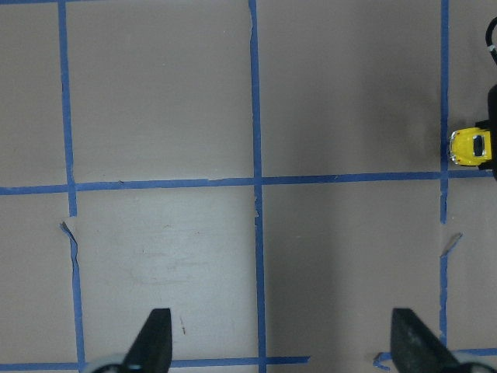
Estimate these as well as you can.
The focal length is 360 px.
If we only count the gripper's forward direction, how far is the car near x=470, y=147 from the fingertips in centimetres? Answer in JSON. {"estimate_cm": 26.8}
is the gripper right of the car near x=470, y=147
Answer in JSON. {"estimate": false}
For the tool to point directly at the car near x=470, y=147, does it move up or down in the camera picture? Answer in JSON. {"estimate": "up"}
